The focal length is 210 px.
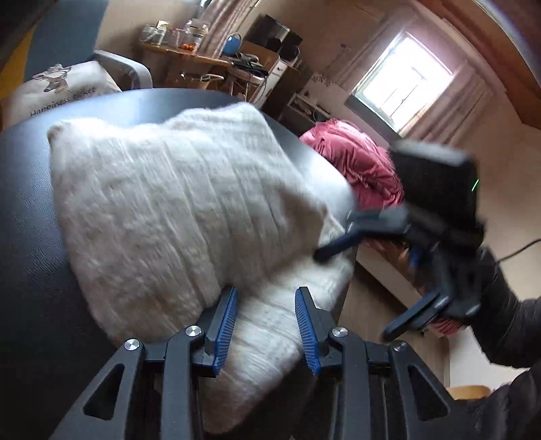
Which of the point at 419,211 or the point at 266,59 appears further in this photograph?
the point at 266,59

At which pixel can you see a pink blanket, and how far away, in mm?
[358,162], 839 mm

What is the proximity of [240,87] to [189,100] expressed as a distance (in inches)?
58.67

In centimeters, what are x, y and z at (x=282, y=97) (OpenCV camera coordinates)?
(20.7, -179.0, 226.0)

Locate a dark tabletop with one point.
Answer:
(30, 210)

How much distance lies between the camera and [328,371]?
0.07 meters

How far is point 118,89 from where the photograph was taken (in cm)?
51.4

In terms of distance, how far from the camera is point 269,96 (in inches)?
89.75

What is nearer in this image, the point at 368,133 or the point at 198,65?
the point at 198,65

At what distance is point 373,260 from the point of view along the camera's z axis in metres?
1.06

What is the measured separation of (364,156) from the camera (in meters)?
0.84

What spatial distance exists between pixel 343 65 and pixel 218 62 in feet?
6.50

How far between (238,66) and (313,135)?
40.81 inches

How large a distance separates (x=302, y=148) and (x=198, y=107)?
0.928ft

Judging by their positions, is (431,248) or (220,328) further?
(431,248)

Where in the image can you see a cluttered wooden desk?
(189,58)

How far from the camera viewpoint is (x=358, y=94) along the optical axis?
6.953 feet

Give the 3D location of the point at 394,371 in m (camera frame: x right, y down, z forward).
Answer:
(0.046, 0.049, 0.053)

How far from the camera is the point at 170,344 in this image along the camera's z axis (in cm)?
6.7

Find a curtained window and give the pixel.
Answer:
(404, 80)

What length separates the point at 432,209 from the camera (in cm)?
13.3
